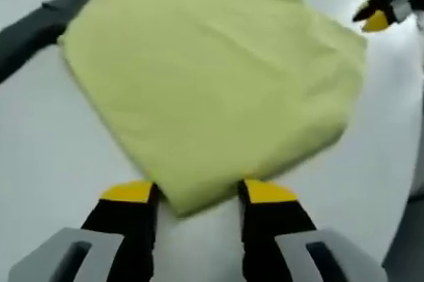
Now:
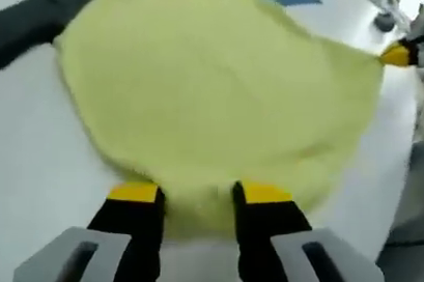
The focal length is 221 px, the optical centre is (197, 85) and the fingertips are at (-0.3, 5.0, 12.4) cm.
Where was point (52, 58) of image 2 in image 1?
[58, 55]
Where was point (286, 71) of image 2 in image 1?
[279, 32]
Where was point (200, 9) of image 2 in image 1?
out of view
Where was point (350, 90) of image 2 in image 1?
[349, 49]
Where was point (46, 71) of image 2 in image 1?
[54, 67]
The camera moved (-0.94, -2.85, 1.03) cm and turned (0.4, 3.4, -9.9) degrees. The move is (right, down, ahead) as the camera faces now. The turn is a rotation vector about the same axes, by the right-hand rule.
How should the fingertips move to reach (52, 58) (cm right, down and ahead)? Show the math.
Match in image 1: (58, 55)
Lens distortion: too large to triangulate
Depth: about 17.5 cm
Right of the camera: about -13.7 cm
Down from the camera: about -2.5 cm
From the fingertips = (right, down, depth) - fingertips = (-13.7, -2.5, 17.5) - (-0.3, 5.0, 12.4) = (-13.4, -7.5, 5.1) cm
Is that point where the fingertips would close? no
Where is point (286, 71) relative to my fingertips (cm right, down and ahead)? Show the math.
Match in image 1: (279, 32)
Lens distortion: small
Corrected for the turn = (279, 32) rotated by (-0.4, -3.4, 9.9) degrees = (272, 48)
Parallax in y = 48 - 71 = -23 px
Pixels from centre = 48 - 85 = -37 px
Depth = (focal length * move down - pixels from centre * move ahead) / parallax = (221 * (-2.85) - (-37) * 1.03) / (-23) = (-629.85 - (-38.11)) / (-23) = -591.74 / (-23) = 25.7 cm
Right of the camera: about 11.0 cm
Down from the camera: about -1.8 cm
From the fingertips = (right, down, depth) - fingertips = (11.0, -1.8, 25.7) - (-0.3, 5.0, 12.4) = (11.3, -6.8, 13.3) cm
Is that point where the fingertips would close? no
